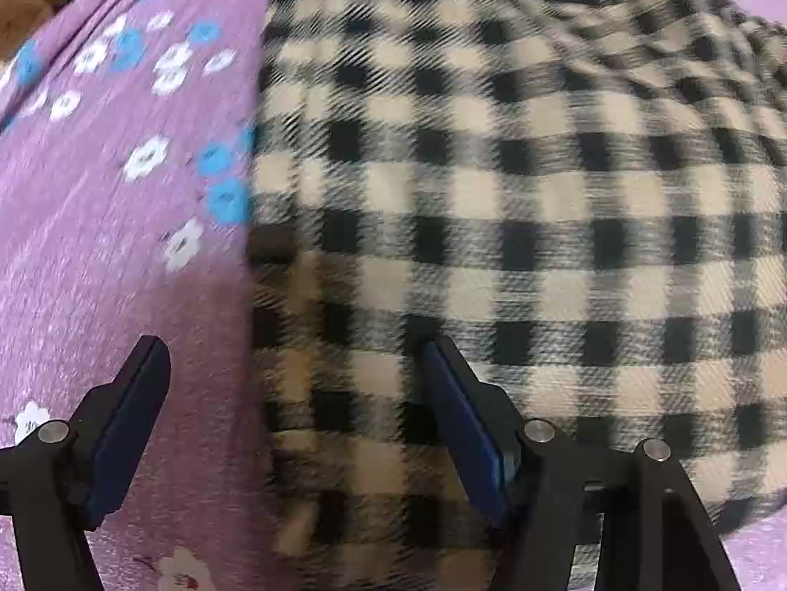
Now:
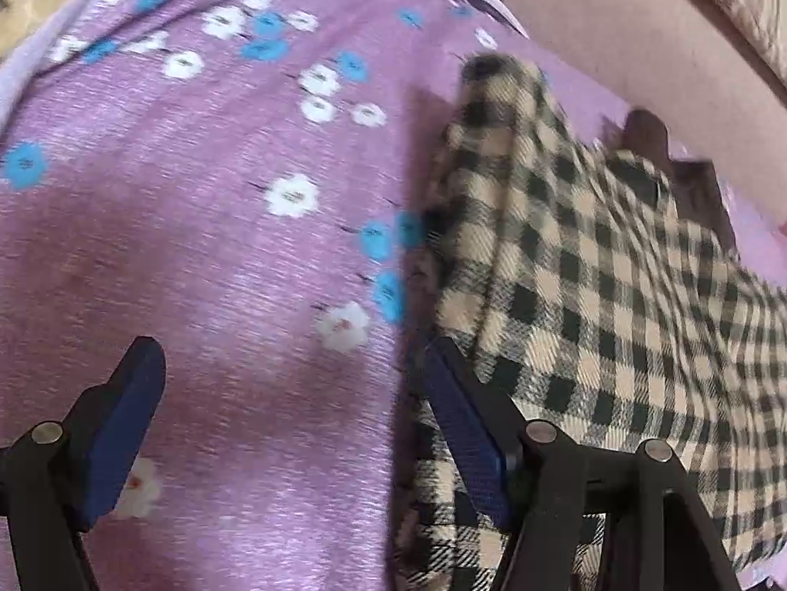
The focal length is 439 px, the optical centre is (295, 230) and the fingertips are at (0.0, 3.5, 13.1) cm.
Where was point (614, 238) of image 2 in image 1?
[511, 30]
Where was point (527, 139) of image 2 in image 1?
out of view
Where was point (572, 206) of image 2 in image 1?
[433, 22]
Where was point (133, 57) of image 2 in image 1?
[28, 118]
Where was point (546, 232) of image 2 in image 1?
[383, 59]
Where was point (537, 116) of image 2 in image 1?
out of view
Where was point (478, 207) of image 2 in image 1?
[284, 67]
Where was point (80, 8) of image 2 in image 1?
out of view
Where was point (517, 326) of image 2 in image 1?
[341, 167]
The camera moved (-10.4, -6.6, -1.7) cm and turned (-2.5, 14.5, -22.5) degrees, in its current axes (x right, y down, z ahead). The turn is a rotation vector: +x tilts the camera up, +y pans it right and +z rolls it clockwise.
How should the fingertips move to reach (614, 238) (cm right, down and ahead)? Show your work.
Same point in image 1: (511, 30)
Lens distortion: too large to triangulate
Depth ~ 21.1 cm
Right of the camera ~ 19.0 cm
Down from the camera ~ 0.5 cm
From the fingertips = (right, down, depth) - fingertips = (19.0, 0.5, 21.1) - (0.0, 3.5, 13.1) = (19.0, -3.0, 8.0) cm
Would the fingertips close on that exact spot? no
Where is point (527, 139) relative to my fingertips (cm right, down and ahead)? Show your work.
Same point in image 1: out of view, so can't triangulate
Depth ~ 20.8 cm
Right of the camera ~ 12.5 cm
Down from the camera ~ -4.9 cm
From the fingertips = (right, down, depth) - fingertips = (12.5, -4.9, 20.8) - (0.0, 3.5, 13.1) = (12.5, -8.4, 7.7) cm
Would the fingertips close on that exact spot? no
